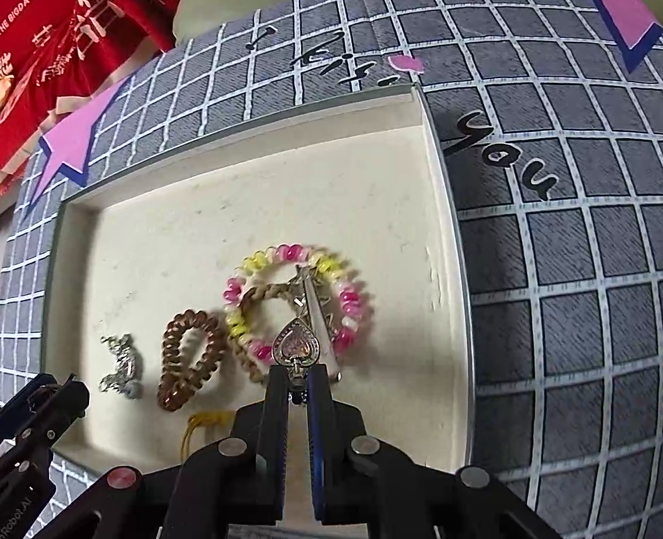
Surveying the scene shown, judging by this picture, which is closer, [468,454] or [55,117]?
[468,454]

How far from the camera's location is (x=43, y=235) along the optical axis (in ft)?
0.993

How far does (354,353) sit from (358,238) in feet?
0.194

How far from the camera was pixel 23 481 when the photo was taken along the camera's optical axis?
0.085 m

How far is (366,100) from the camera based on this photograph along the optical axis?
17.5 centimetres

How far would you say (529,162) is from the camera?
0.561 ft

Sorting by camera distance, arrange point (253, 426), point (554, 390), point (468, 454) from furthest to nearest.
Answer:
point (554, 390) → point (468, 454) → point (253, 426)

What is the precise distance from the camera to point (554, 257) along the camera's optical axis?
0.514 feet

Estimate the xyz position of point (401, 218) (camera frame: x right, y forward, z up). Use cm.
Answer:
(3.7, 18.5, 2.7)

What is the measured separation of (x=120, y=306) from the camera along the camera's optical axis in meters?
0.229

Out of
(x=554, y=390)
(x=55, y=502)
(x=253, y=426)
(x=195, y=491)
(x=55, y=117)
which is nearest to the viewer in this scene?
(x=195, y=491)

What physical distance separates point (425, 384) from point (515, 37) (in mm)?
237

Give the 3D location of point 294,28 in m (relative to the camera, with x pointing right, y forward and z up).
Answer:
(-0.025, 0.250, 0.201)

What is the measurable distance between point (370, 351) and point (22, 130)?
4.152ft

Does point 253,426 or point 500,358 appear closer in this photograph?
point 253,426

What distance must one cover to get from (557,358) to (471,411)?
0.060 m

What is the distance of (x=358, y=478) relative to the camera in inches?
2.78

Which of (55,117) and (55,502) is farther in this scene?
(55,117)

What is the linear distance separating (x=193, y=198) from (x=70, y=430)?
21.8cm

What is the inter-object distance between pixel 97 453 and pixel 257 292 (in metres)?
0.189

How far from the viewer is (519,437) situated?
0.141 metres

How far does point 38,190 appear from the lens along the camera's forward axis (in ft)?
1.102

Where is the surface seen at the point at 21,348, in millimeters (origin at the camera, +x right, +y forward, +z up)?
(-338, 277, -84)
